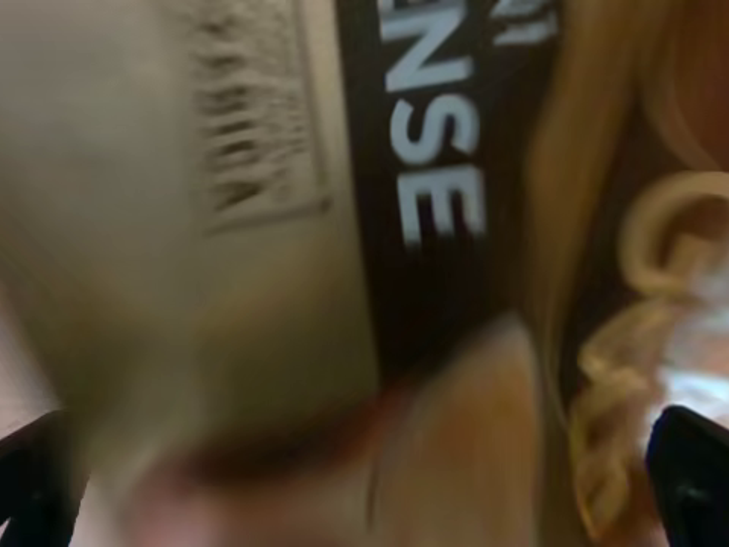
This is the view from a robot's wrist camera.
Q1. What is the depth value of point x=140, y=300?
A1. Approximately 181mm.

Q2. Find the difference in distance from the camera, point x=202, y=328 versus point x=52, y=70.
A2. Approximately 31mm.

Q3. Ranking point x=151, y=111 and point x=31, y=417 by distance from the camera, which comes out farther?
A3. Point x=31, y=417.

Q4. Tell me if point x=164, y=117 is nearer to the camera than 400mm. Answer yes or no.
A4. Yes.

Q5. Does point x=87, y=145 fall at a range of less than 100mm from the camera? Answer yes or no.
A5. No.

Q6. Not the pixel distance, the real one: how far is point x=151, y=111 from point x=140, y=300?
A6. Approximately 67mm.

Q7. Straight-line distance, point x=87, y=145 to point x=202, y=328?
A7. Approximately 71mm.

